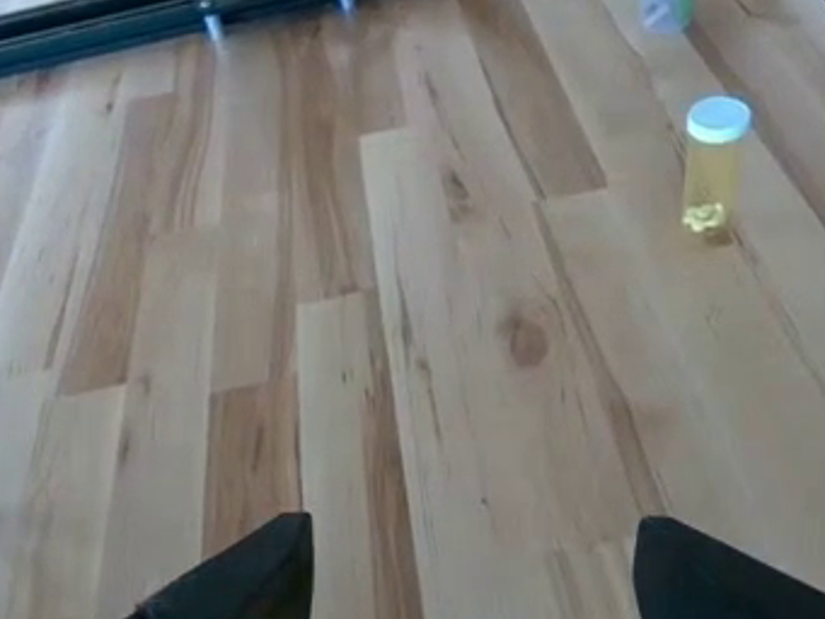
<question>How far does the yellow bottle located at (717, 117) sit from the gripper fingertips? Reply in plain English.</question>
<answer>Measured from the fingertips, the yellow bottle located at (717, 117) is 31.1 cm away.</answer>
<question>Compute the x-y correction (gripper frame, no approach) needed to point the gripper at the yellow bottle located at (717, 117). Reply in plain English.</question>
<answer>To center the yellow bottle located at (717, 117) on the tool axis, the gripper moves 12.3 cm to the right and 6.3 cm up.</answer>
